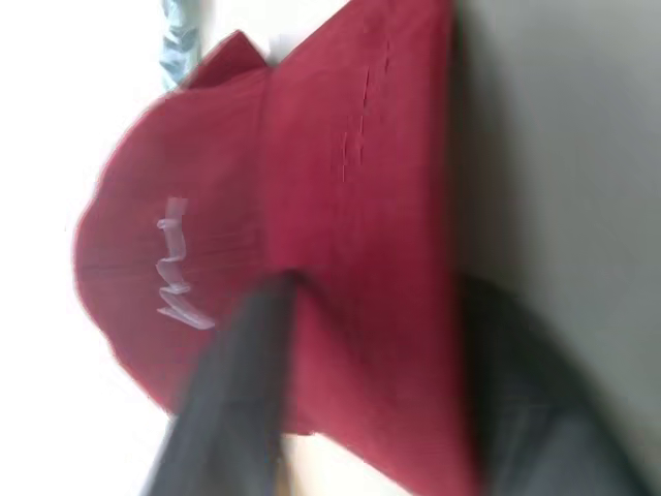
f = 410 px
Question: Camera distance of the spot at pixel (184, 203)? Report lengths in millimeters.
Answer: 158 mm.

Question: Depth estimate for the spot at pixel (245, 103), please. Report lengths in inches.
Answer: Depth: 6.2 in.

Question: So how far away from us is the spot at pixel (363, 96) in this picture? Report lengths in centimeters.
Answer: Close to 9.3 cm.

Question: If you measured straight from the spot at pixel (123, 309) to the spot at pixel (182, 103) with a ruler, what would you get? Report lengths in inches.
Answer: approx 3.6 in

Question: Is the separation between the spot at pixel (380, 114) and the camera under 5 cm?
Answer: No

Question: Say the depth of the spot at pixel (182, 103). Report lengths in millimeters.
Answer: The camera is 175 mm from the spot at pixel (182, 103).

